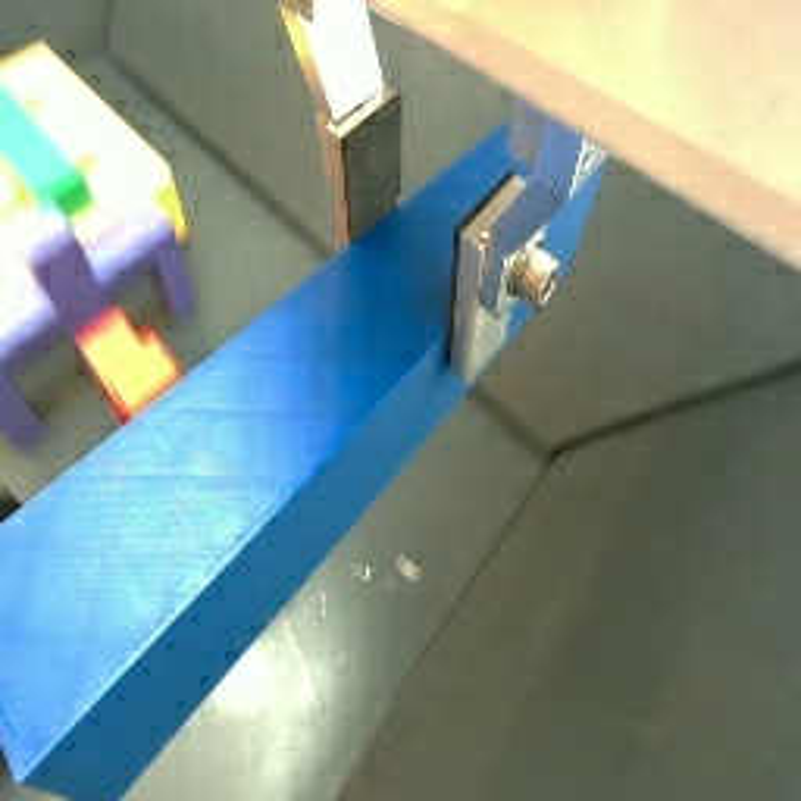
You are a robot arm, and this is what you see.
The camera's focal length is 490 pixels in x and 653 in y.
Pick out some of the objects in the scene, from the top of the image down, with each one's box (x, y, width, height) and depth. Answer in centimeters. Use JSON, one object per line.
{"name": "yellow block", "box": [0, 44, 188, 197], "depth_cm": 41.6}
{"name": "green block", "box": [0, 88, 91, 128], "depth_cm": 37.6}
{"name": "purple plastic block", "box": [0, 210, 194, 237], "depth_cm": 32.9}
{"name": "orange red block", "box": [75, 307, 106, 115], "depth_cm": 26.8}

